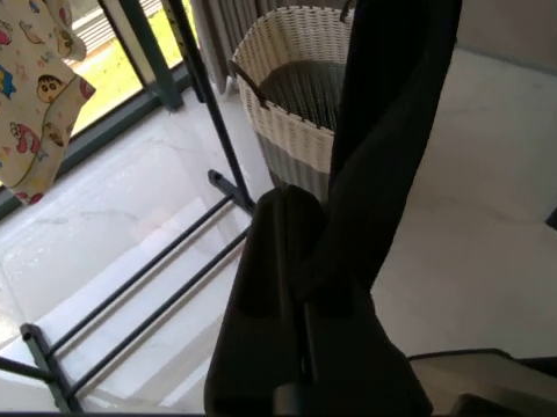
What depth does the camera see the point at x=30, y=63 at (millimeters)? That's 597 mm.
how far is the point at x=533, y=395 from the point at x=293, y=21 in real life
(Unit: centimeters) Estimated: 94.8 cm.
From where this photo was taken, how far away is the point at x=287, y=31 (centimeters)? The point at x=287, y=31 sits about 103.3 cm away.
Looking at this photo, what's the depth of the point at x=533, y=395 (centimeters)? Looks like 58.2 cm.
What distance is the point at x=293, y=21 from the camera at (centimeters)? About 101.2 cm.
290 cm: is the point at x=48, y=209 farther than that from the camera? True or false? false
